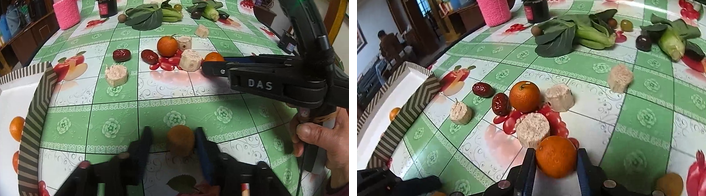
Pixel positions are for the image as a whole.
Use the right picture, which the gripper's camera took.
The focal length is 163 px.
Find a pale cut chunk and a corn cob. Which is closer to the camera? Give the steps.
Pale cut chunk: at (533, 128), depth ≈ 13.2 cm
Corn cob: at (620, 79), depth ≈ 15.5 cm
Comparison: 13.2 < 15.5
Closer: pale cut chunk
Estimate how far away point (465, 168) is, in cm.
13.8
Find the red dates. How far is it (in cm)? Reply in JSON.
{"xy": [500, 103], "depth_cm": 16.5}
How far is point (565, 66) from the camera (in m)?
0.207
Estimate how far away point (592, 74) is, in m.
0.190
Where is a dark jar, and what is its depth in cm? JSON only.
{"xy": [534, 7], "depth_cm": 30.7}
